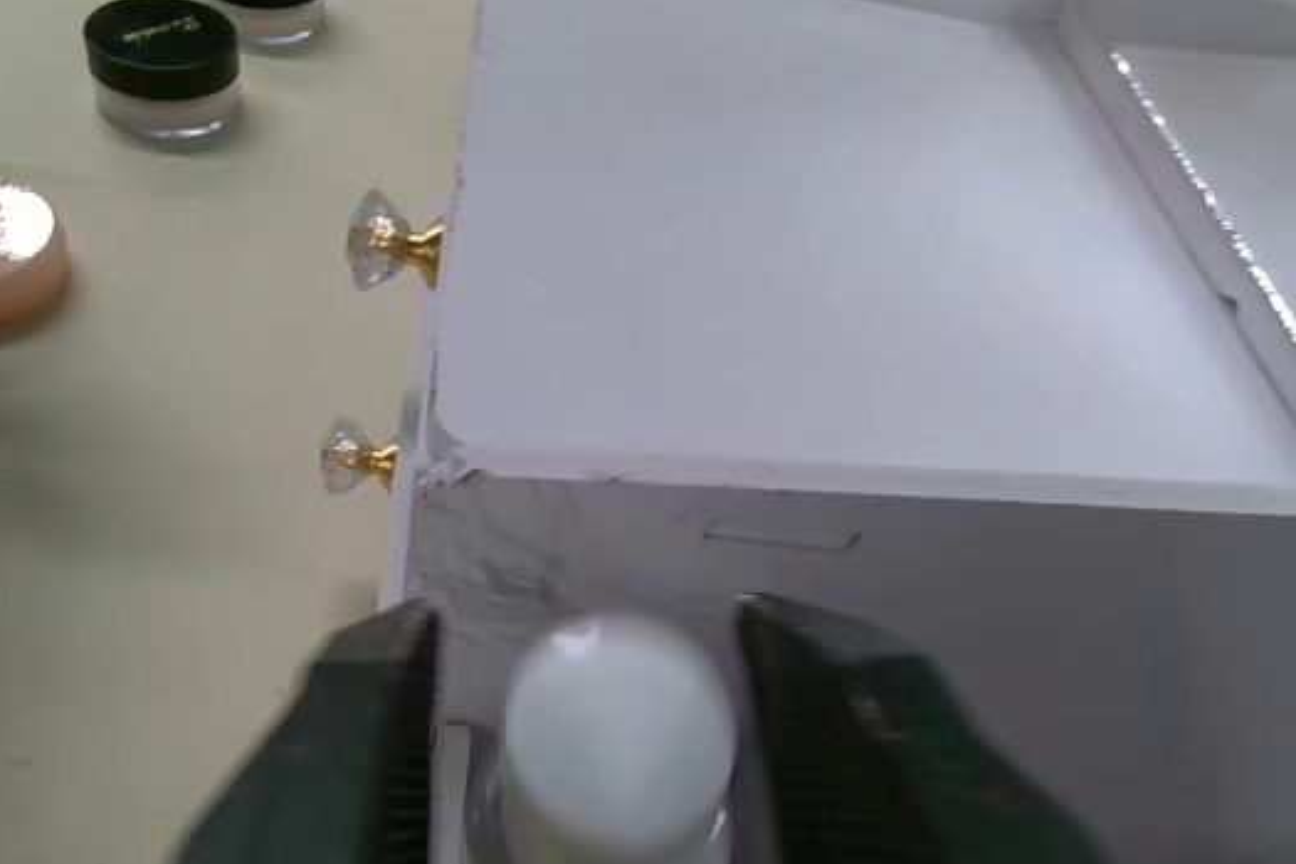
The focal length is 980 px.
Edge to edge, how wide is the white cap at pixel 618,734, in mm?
About 22 millimetres, judging by the image.
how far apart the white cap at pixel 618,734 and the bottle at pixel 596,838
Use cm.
Straight line: 1.0 centimetres.
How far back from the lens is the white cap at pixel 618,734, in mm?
Maybe 93 millimetres.
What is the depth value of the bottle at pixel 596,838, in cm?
The depth is 9.3 centimetres.
